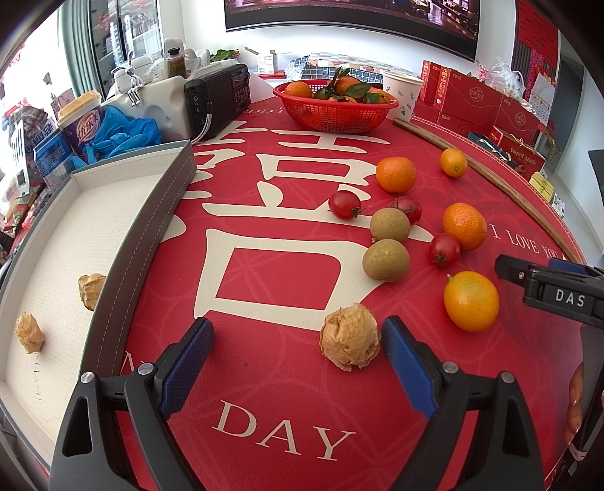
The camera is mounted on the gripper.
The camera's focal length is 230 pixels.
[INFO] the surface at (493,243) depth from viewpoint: 15.4 cm
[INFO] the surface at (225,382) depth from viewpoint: 10.1 cm
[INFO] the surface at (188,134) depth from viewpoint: 25.8 cm
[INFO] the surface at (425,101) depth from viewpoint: 102.8 cm
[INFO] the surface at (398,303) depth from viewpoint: 12.6 cm
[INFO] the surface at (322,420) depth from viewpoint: 9.0 cm
